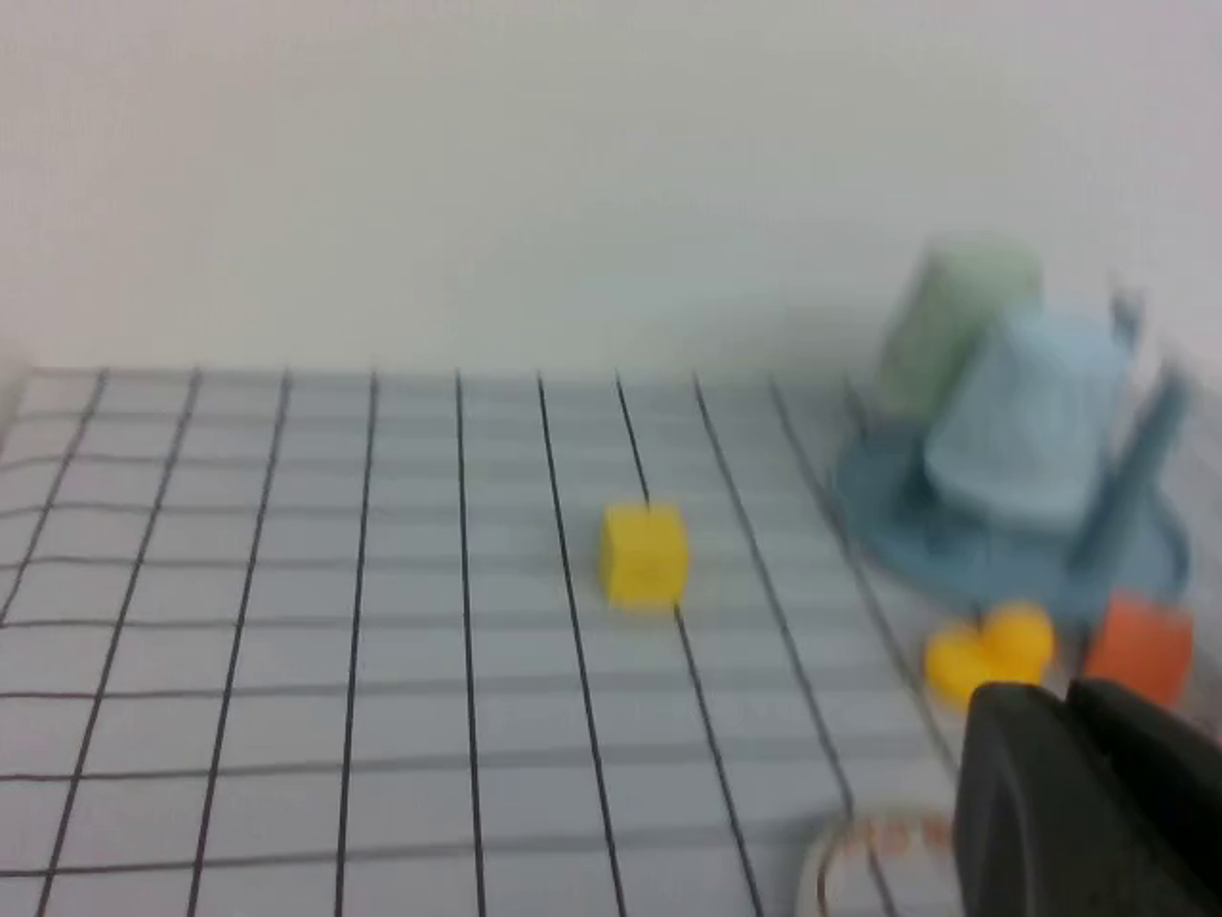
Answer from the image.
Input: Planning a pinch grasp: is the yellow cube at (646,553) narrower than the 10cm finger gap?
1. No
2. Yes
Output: 2.
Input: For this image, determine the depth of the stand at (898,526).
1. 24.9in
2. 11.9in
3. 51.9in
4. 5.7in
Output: 1.
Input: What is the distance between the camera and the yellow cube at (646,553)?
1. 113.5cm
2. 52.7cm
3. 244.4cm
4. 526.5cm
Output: 2.
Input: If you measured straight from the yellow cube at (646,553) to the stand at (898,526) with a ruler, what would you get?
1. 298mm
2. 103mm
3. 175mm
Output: 3.
